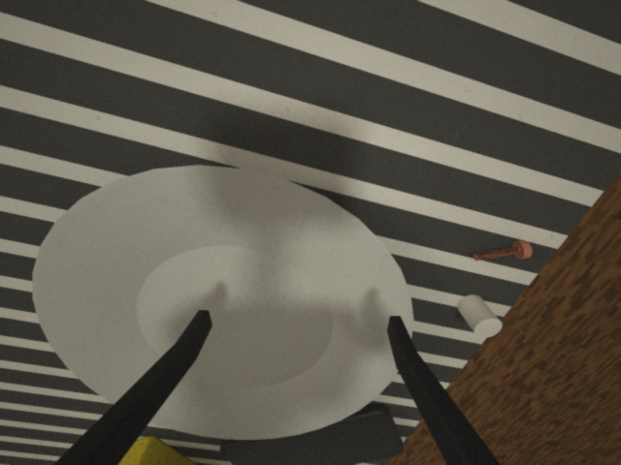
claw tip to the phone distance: 18 centimeters
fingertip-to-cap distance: 11 centimeters
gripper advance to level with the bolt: 4 centimeters
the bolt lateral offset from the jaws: right 11 centimeters
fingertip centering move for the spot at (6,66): left 12 centimeters, then up 10 centimeters
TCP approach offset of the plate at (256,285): 4 centimeters
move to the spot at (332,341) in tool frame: right 2 centimeters, then down 6 centimeters, then forward 4 centimeters
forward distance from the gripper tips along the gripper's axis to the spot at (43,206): 3 centimeters
